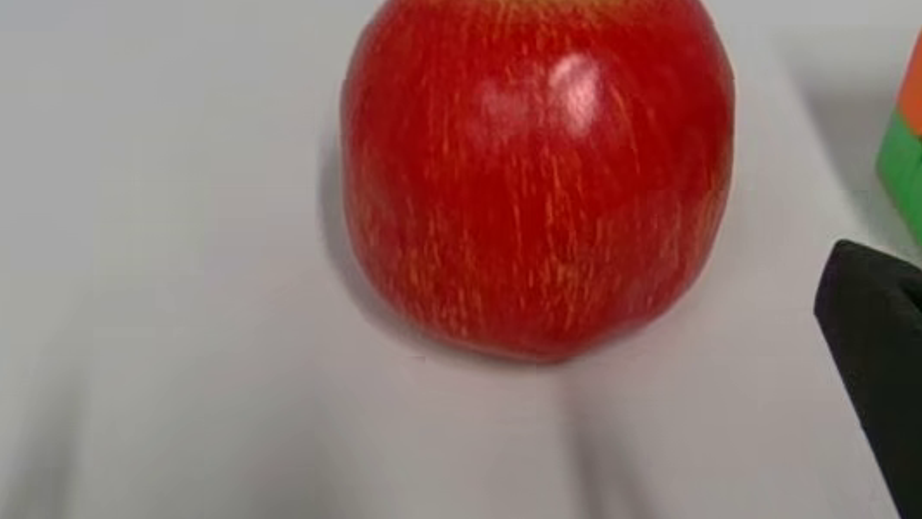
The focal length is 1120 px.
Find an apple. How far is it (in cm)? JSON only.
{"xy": [533, 104], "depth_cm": 18.9}
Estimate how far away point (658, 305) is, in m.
0.213
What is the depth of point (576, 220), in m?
0.193
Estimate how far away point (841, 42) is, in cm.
30.3
